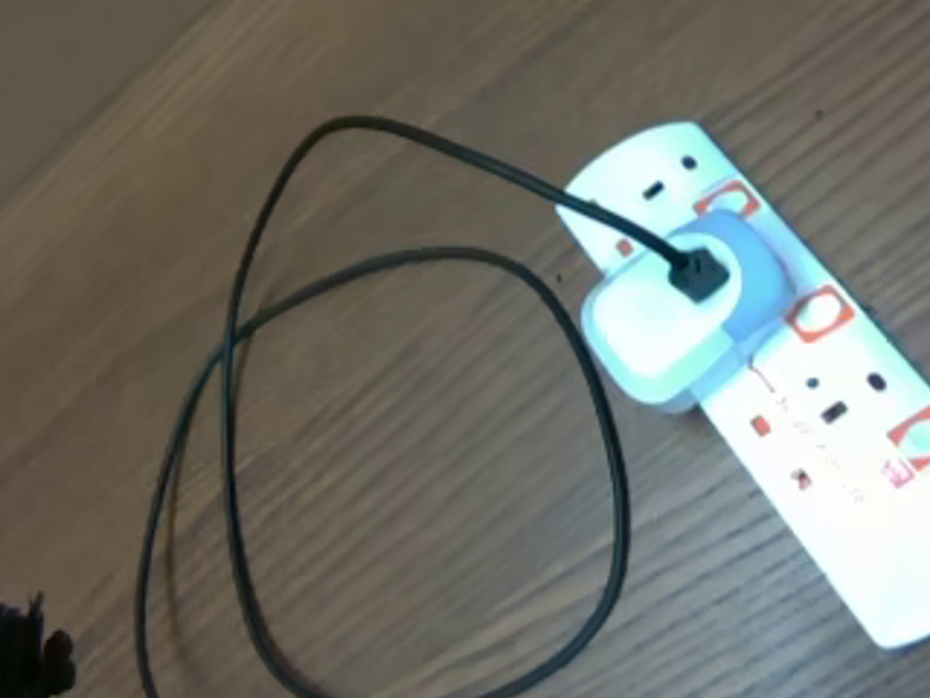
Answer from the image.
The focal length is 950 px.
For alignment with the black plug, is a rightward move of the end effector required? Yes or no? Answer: Yes
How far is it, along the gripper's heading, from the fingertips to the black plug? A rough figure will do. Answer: 21 cm
